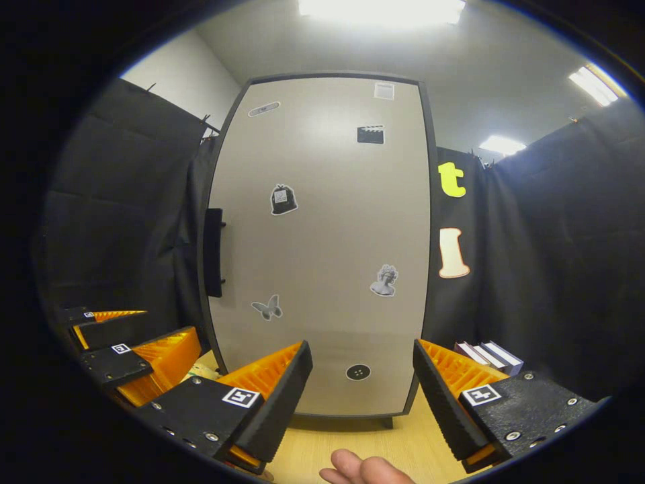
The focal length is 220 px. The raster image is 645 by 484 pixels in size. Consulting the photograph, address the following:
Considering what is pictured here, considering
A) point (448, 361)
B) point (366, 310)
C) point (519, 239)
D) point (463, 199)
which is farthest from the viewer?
point (463, 199)

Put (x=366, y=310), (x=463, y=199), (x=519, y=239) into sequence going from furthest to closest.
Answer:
(x=463, y=199)
(x=519, y=239)
(x=366, y=310)

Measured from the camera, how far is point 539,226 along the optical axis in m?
0.493

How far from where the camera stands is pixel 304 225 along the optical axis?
31.6cm

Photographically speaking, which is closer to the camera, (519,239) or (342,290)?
(342,290)

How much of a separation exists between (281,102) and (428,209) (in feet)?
1.172

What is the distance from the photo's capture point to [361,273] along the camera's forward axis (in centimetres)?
30.9

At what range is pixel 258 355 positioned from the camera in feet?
1.024

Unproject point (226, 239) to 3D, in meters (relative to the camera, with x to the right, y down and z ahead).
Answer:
(-0.155, -0.005, 0.322)

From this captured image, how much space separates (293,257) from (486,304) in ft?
2.843

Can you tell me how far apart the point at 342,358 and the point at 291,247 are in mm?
222

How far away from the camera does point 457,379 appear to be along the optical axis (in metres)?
0.074

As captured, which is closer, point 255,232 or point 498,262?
point 255,232

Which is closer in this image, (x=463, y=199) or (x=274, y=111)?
(x=274, y=111)

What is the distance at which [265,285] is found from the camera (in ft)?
1.038

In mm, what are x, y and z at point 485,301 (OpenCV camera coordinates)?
(689, 295, 693)

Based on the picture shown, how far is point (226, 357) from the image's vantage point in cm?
31.5

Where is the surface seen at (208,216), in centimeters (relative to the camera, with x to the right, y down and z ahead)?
(-18.5, -4.7, 30.8)

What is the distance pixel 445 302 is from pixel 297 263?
2.958 feet

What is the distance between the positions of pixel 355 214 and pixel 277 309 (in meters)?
0.204

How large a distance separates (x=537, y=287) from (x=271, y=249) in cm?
86.1

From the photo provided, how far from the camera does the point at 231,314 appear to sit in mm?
316

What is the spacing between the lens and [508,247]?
25.61 inches
